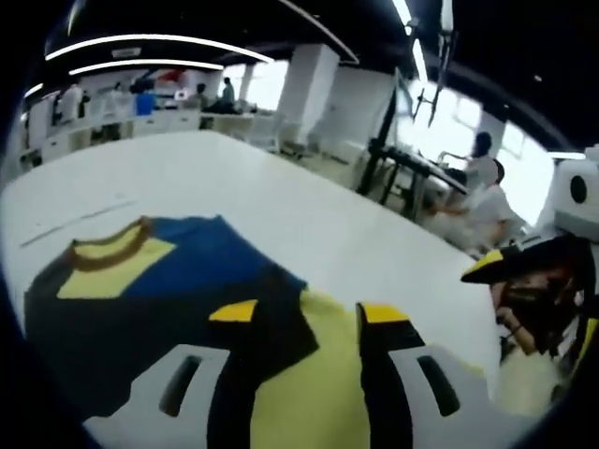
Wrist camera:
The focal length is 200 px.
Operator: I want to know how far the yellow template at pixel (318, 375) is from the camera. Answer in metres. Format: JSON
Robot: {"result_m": 0.115}
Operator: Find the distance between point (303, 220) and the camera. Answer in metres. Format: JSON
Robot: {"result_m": 0.313}
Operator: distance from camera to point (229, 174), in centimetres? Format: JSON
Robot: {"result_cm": 40.4}
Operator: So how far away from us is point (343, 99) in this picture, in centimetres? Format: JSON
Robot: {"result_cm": 399.4}
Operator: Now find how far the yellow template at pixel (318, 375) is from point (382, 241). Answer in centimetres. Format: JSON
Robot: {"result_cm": 24.6}
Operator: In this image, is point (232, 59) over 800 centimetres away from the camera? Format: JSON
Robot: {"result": false}
